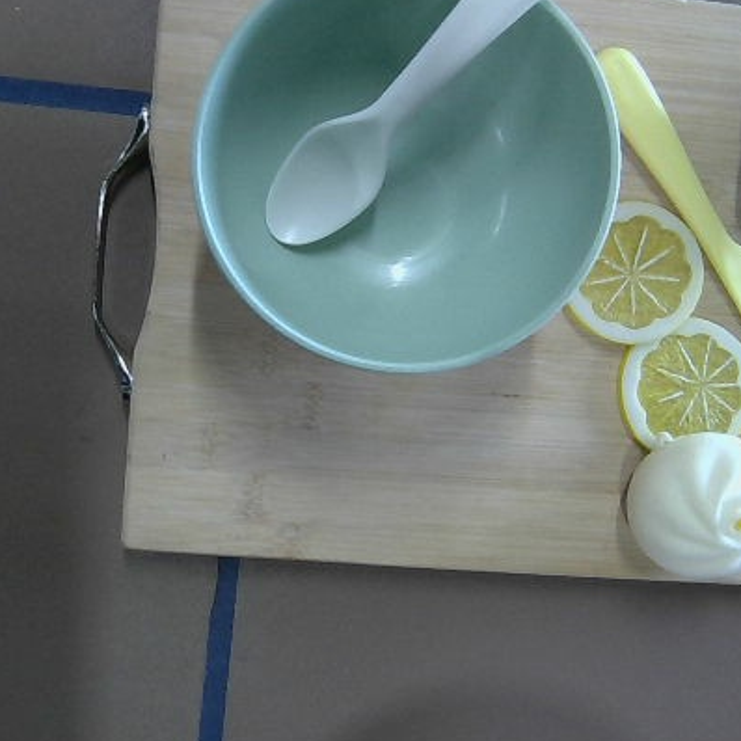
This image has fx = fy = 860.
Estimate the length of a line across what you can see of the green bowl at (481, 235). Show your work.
Real size ≈ 13.7 cm
Edges: (228, 47), (584, 275)
Size in the image = √((584 − 228)² + (275 − 47)²) = 423 px
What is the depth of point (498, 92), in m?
0.311
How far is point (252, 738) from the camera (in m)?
0.358
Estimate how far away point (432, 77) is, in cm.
28.6
